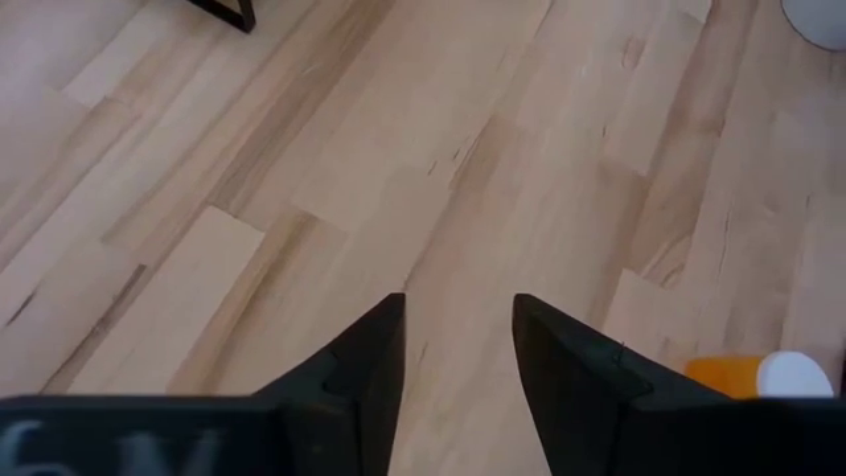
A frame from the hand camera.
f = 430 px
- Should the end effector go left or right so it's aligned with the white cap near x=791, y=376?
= right
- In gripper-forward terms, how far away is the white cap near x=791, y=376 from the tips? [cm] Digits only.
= 11.0
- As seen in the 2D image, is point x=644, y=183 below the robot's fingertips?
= no
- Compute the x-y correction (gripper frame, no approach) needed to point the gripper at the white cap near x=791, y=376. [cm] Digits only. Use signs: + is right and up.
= (20.3, -10.3)
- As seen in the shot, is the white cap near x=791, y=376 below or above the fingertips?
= below
